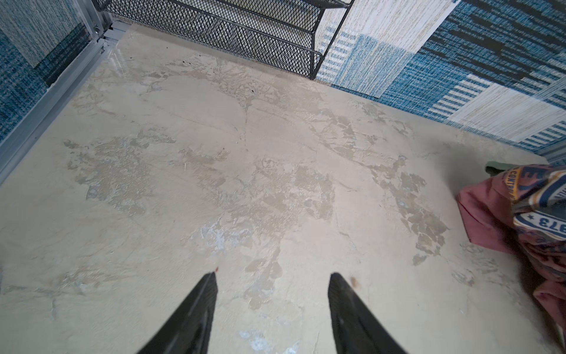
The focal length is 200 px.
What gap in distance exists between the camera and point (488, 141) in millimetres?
526

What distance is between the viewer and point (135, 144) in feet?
0.948

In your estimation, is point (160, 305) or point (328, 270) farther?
point (328, 270)

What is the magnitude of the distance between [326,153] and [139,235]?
0.311 metres

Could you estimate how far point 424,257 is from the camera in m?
0.327

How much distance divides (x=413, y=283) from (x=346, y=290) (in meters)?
0.315

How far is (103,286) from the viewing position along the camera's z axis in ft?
0.701

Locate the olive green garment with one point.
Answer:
(497,167)

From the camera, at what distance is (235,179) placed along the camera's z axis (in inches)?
11.95

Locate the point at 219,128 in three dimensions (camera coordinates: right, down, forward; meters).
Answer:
(-0.090, -0.068, 0.337)

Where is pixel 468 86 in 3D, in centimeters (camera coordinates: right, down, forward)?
(45.8, -18.4, 46.2)

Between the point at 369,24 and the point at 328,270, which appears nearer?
the point at 328,270

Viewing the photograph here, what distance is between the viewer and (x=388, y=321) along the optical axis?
270mm

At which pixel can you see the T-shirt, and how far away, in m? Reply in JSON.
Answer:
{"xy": [487, 211], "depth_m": 0.361}

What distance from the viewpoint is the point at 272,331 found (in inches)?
9.19

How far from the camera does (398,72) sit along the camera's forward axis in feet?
1.471

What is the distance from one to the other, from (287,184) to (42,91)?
43.8 centimetres

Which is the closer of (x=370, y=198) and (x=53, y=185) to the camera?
(x=53, y=185)

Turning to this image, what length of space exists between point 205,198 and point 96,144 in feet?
0.541
